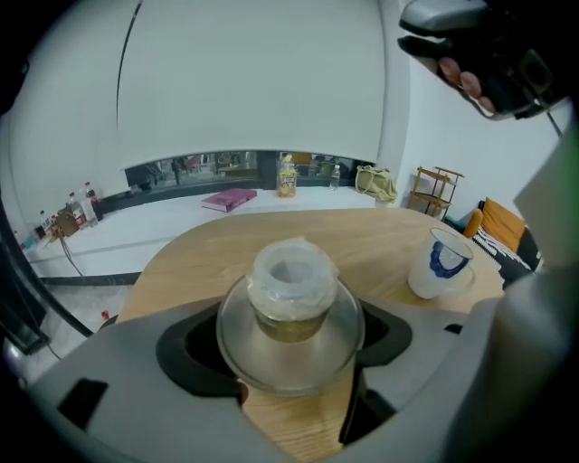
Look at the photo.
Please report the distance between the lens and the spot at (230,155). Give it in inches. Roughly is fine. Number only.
32

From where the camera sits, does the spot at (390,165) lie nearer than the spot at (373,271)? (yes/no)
No.

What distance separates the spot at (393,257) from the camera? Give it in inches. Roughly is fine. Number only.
10

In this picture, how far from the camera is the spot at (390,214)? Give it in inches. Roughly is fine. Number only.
17

